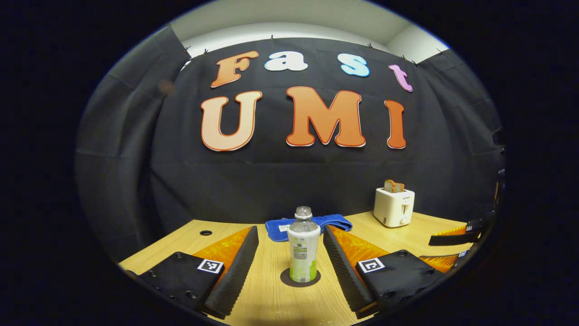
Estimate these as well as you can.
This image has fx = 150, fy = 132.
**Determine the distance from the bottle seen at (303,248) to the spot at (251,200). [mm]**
The distance is about 396 millimetres.

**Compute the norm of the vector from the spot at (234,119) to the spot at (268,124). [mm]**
It comes to 147 millimetres.

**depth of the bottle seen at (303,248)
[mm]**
I'd say 192 millimetres.

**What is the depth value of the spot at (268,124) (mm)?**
About 527 millimetres from the camera.

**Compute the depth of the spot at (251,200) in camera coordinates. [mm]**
Maybe 549 millimetres.

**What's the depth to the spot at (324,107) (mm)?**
Looks like 532 millimetres.

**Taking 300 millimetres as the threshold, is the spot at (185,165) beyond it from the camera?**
Yes.

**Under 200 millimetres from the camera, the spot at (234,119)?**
No.

